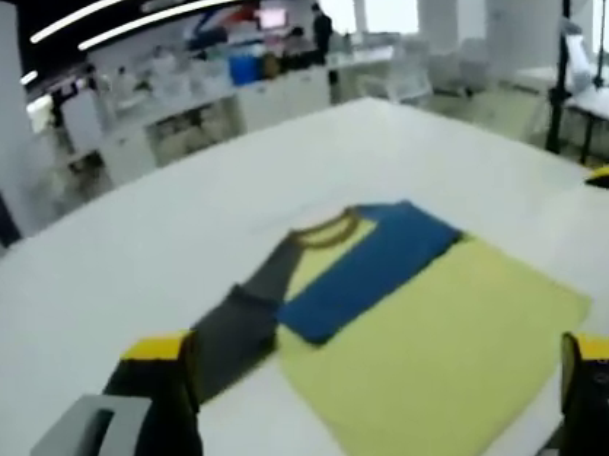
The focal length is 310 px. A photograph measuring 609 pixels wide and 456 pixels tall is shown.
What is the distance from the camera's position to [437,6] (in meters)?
3.217

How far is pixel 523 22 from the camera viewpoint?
3029 millimetres

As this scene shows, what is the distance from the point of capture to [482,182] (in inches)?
22.88

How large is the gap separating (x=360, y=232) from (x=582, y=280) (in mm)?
383

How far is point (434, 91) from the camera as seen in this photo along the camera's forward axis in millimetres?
3901

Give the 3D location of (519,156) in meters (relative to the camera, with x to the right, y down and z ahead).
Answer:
(0.549, -0.183, 0.645)

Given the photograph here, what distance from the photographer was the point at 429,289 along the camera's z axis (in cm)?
40.0

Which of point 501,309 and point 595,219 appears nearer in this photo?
point 501,309

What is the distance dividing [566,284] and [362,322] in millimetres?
307

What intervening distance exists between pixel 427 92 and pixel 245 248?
8.001ft

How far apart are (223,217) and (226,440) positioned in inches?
18.54

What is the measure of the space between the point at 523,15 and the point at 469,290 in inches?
201.81

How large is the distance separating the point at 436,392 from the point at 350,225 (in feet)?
1.087

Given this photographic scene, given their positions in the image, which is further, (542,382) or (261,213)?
(261,213)

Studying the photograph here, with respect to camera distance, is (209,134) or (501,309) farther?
(209,134)

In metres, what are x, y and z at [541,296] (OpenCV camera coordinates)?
(0.318, 0.104, 0.328)

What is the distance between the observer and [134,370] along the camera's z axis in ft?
0.260

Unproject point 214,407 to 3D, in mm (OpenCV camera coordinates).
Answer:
(-122, 217, 325)

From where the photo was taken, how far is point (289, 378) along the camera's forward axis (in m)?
0.343

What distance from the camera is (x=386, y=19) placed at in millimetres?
5327

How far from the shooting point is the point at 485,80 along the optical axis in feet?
9.109

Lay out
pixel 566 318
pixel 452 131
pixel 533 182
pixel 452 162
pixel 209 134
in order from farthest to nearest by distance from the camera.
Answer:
pixel 209 134 → pixel 452 131 → pixel 452 162 → pixel 533 182 → pixel 566 318

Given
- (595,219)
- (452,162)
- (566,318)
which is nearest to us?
(566,318)
